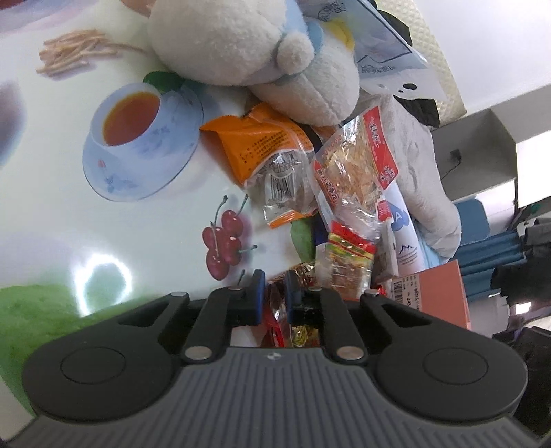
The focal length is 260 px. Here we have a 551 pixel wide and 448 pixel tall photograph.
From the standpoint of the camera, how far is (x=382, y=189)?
1.026 ft

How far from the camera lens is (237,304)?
0.094 m

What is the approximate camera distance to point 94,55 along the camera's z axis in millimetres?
110

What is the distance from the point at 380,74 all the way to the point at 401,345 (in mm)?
303

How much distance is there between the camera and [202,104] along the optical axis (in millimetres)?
177

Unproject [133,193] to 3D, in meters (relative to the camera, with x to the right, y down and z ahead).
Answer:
(-0.074, -0.012, 0.120)

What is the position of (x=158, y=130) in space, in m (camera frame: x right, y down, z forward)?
(-0.072, -0.053, 0.141)

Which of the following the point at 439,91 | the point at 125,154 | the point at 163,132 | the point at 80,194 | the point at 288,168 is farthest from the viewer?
the point at 439,91

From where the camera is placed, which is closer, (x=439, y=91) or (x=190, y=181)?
(x=190, y=181)

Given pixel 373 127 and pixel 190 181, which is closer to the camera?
pixel 190 181

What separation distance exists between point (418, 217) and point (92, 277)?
0.621 meters

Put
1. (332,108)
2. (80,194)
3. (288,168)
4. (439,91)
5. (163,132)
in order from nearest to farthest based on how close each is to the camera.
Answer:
(80,194), (163,132), (288,168), (332,108), (439,91)

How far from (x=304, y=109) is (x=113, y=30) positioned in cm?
17.2

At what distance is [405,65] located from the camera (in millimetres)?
222

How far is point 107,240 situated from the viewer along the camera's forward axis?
102mm

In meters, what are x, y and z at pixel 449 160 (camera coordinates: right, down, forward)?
(1.501, -0.488, 1.825)

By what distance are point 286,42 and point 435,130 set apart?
2.097 m

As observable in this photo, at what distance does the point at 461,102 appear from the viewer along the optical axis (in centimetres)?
144.4

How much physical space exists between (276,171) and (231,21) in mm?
105

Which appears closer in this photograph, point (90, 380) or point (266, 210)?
point (90, 380)

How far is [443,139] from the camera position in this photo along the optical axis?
1.727m

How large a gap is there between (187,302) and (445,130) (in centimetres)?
222.3

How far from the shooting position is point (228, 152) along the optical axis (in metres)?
0.170
